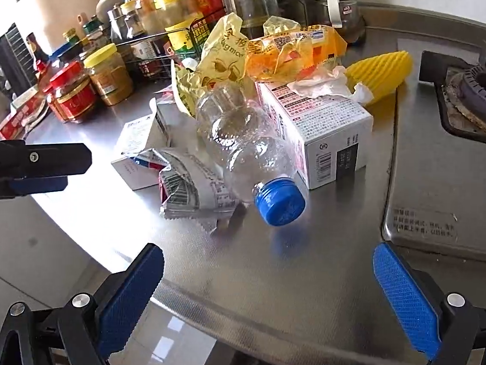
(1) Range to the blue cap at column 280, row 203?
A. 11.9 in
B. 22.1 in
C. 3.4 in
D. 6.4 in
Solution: D.
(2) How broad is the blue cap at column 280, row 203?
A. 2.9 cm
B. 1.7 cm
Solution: A.
